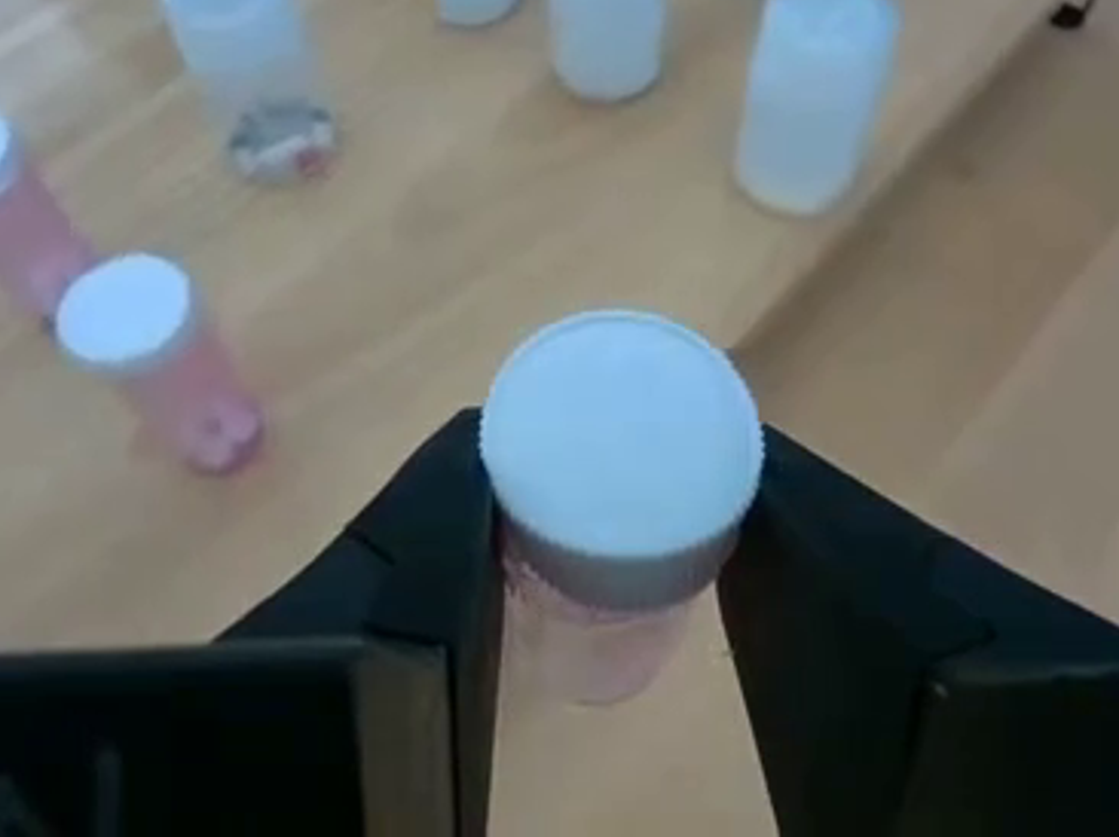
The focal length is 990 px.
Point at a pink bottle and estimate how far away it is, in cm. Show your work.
Pixel: (136, 328)
Edges: (132, 402), (209, 320)
Size in the image = √((209 - 132)² + (402 - 320)²) = 112 px
Actual size ≈ 2.4 cm
Distance = focal length · actual size / size in the image = 990 · 2.4 / 112 = 21.2 cm
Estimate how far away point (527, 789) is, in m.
0.24
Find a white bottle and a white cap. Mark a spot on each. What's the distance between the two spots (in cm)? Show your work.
White bottle: pixel (830, 32), depth ≈ 24.2 cm
White cap: pixel (619, 420), depth ≈ 9.4 cm
Gap across the image ≈ 10.1 cm
Depth gap = 24.2 - 9.4 = 14.8 cm
Distance = √(gap across the image² + depth gap²) = √(10.1² + 14.8²) = 17.9 cm
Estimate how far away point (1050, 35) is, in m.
0.38
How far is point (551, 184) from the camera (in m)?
0.29
